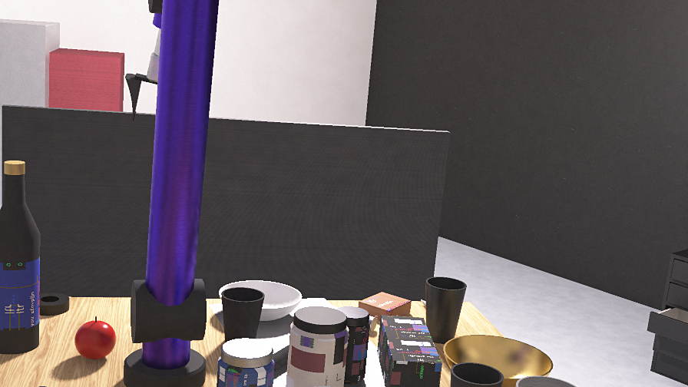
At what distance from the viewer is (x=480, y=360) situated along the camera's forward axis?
4.577ft

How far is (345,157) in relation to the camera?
1897mm

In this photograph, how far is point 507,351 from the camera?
1401 millimetres

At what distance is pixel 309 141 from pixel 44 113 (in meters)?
0.570

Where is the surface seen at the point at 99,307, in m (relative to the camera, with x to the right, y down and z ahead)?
(-0.453, 0.211, 1.526)

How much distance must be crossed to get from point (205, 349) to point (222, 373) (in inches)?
11.66

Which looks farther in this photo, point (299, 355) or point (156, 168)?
point (299, 355)

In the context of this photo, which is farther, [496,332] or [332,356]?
[496,332]

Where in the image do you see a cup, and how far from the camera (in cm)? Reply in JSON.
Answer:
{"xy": [241, 312], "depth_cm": 138.2}

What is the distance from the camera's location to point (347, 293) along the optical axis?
1.974 metres

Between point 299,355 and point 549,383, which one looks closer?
point 549,383

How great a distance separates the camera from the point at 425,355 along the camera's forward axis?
49.81 inches

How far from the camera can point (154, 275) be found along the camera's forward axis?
1173 mm

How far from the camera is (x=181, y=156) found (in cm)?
109.9

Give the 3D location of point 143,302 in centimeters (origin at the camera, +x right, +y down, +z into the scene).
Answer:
(-28.6, 15.6, 117.8)

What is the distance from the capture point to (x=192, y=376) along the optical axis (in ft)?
3.976

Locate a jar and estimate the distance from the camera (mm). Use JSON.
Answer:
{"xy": [246, 364], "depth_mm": 1081}

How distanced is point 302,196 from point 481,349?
647mm

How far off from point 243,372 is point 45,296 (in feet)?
1.943
